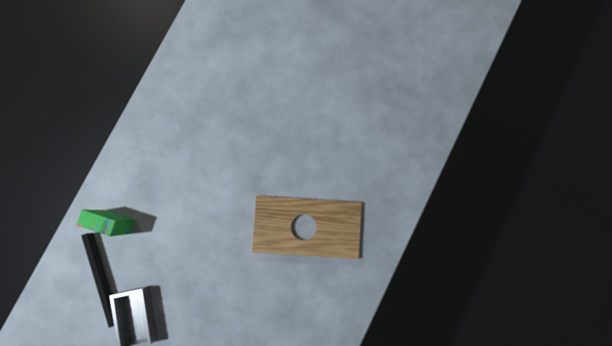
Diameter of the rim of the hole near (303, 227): 4.0 cm
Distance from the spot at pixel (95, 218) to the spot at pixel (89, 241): 6.6 cm
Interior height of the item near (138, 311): 2.6 cm
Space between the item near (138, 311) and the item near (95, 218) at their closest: 8.3 cm
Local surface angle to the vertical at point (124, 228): 0°
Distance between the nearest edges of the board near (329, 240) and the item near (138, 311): 16.6 cm
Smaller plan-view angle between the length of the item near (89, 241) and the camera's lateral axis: 70°
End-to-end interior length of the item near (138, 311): 7.1 cm
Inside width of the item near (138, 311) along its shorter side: 3.9 cm
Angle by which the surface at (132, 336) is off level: 0°
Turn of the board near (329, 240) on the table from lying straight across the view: 4°
